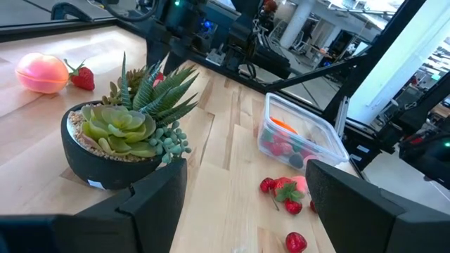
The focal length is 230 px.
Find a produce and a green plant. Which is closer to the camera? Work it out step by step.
Produce: pixel (296, 241), depth ≈ 26.1 cm
Green plant: pixel (117, 128), depth ≈ 18.1 cm
Compare the depths: 18.1 < 26.1
Answer: green plant
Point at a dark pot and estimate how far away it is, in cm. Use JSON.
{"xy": [116, 174], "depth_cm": 18.9}
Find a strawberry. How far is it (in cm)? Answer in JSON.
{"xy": [81, 74], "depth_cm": 32.9}
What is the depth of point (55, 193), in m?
0.201
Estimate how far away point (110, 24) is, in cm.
59.3
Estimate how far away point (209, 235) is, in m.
0.236
